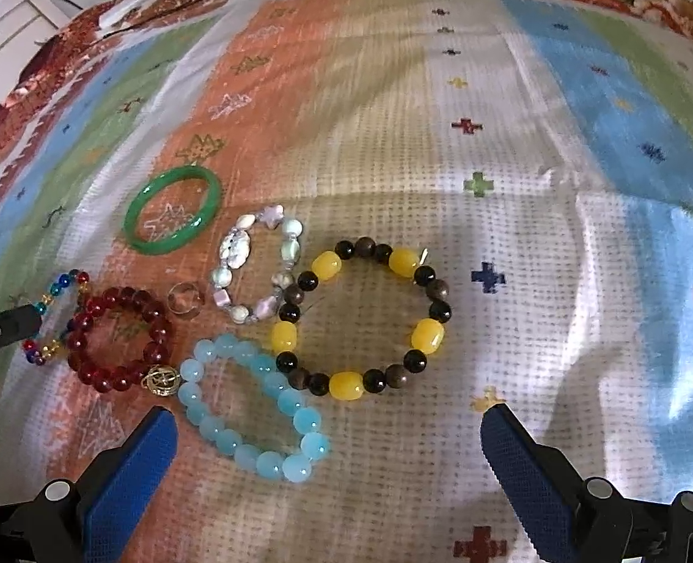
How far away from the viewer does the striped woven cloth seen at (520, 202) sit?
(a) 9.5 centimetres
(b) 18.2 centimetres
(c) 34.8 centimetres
(b) 18.2 centimetres
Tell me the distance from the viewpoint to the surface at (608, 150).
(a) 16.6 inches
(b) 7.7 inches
(b) 7.7 inches
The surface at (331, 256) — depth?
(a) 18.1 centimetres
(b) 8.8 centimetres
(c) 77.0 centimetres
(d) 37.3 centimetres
(a) 18.1 centimetres
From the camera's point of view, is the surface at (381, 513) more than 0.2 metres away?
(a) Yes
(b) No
(b) No
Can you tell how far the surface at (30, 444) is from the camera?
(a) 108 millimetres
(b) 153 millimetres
(b) 153 millimetres
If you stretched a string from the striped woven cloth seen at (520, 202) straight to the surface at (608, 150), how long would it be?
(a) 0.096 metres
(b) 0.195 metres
(a) 0.096 metres
